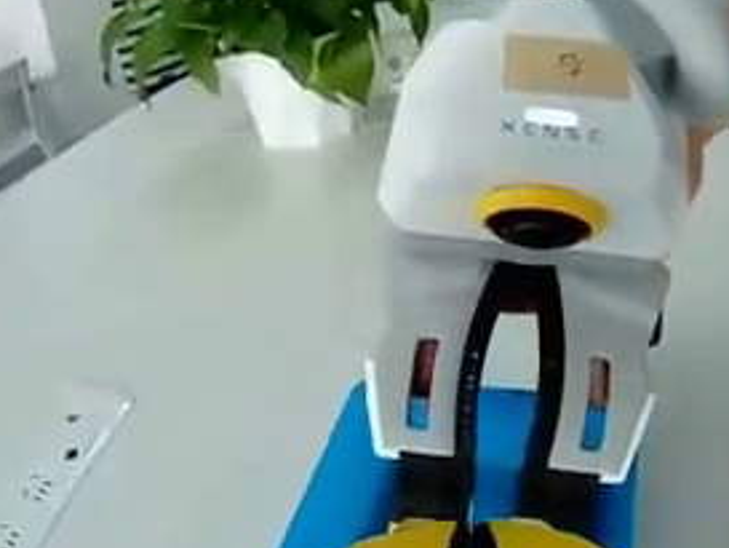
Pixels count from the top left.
### Is the surface at x=348, y=257 out past 60 cm from the camera?
no

### Is the surface at x=634, y=70 out past 21 cm from the camera?
no

### Is the surface at x=6, y=437 out past 20 cm from the camera?
yes

### Is the surface at x=383, y=113 out past 40 cm from the camera?
yes

